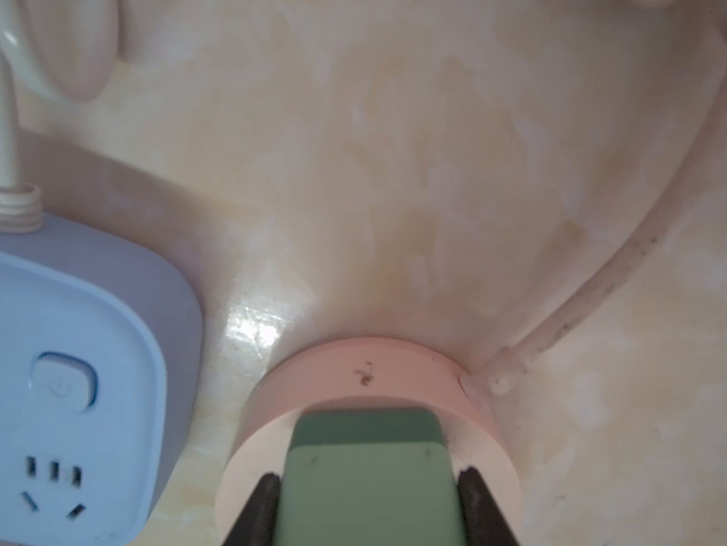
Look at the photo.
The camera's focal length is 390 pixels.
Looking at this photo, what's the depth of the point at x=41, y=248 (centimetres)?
9.1 cm.
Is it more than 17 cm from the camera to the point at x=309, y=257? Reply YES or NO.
NO.
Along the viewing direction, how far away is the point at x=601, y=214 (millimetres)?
113 mm.
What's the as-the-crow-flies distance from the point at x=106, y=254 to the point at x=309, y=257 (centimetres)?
5.2 cm.
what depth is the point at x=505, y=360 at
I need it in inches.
5.0 in.
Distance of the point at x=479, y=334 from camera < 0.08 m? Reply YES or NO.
NO.
